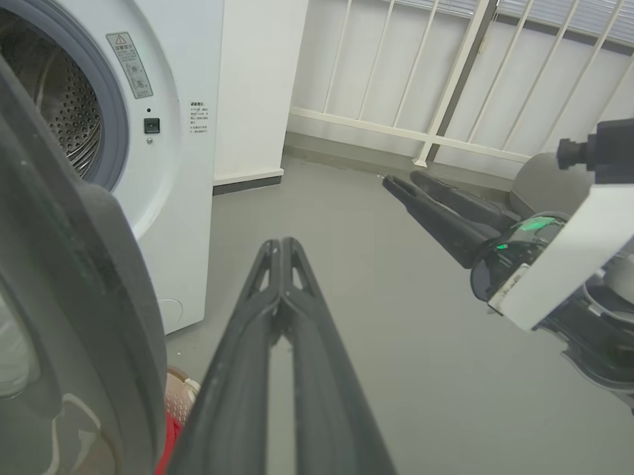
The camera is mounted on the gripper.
pixel (461, 378) depth:
82.2 cm
depth order pixel (393, 394) vs pixel (406, 278) - farther:
pixel (406, 278)
less depth (pixel (371, 28) vs pixel (186, 58)):
pixel (186, 58)
